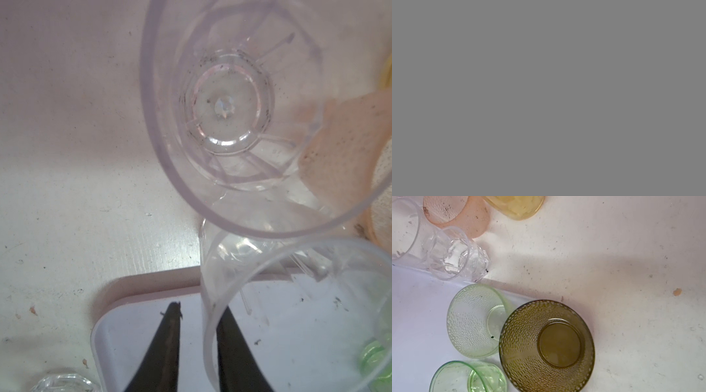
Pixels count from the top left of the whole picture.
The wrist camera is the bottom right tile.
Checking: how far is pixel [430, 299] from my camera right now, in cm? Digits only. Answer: 33.1
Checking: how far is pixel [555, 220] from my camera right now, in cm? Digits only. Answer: 31.6
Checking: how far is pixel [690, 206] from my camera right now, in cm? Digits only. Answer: 29.2
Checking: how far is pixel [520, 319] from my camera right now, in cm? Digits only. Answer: 22.4
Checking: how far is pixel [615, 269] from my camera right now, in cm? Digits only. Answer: 29.5
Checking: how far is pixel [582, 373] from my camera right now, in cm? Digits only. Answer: 20.7
